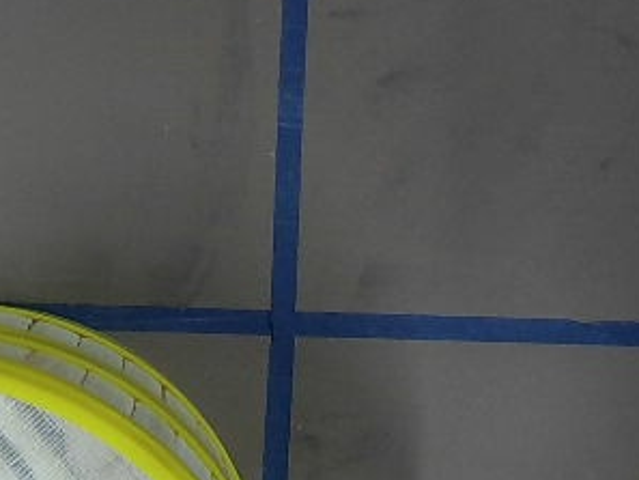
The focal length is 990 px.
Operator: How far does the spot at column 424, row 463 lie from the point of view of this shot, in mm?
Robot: Estimated at 412 mm.
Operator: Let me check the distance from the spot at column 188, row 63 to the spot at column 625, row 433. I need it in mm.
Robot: About 236 mm.
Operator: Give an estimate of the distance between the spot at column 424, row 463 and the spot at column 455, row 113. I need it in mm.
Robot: Around 143 mm.
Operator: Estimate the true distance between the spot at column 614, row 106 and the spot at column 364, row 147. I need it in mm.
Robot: ~103 mm
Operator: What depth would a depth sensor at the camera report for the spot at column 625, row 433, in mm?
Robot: The spot at column 625, row 433 sits about 425 mm away.
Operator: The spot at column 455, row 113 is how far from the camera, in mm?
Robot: Somewhere near 410 mm.
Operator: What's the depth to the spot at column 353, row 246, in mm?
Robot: Roughly 405 mm.
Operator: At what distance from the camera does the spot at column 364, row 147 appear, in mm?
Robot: It's roughly 404 mm from the lens.
